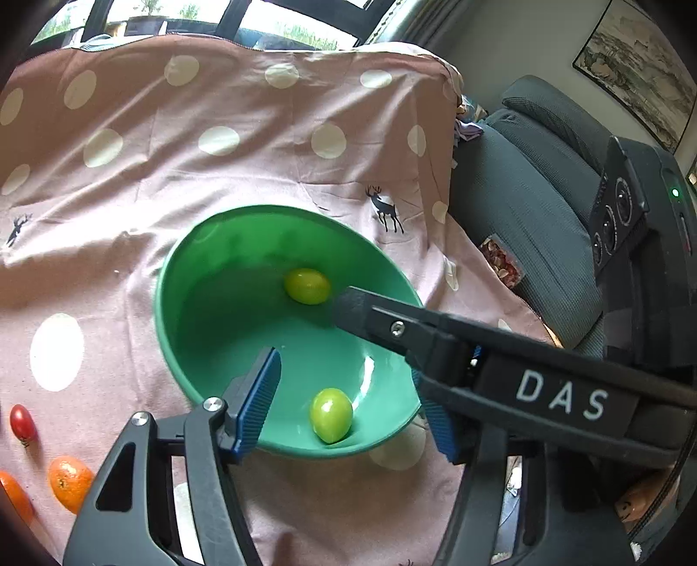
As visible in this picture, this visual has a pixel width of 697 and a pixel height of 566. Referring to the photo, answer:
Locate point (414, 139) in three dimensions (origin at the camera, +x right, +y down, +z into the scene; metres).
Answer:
(0.132, -0.295, 0.473)

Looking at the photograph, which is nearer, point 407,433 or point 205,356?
point 205,356

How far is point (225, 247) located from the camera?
210 millimetres

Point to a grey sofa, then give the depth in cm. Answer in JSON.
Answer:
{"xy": [523, 196], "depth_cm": 55.8}

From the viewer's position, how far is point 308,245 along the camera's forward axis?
258mm

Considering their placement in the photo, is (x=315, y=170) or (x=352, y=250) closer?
(x=352, y=250)

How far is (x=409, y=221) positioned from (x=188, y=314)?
0.422m

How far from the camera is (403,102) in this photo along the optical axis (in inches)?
17.27

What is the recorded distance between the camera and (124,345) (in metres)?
0.144

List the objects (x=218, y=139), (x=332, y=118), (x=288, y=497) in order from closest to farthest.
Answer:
(x=288, y=497), (x=218, y=139), (x=332, y=118)

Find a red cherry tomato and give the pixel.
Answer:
[22, 425]

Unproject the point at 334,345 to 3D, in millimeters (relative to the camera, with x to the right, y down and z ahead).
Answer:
(-14, 57, 249)

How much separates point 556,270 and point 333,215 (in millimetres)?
523

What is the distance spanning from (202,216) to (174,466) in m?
0.260

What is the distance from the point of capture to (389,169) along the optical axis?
18.68 inches

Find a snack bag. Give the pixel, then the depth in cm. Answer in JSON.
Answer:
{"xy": [501, 266], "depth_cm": 51.3}

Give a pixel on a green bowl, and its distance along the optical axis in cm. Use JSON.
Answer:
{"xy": [174, 314], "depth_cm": 15.3}

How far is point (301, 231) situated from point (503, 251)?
46.4 centimetres

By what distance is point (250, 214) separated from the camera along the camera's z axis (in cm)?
20.8

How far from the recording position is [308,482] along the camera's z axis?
0.509 ft

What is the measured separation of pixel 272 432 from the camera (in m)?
0.164
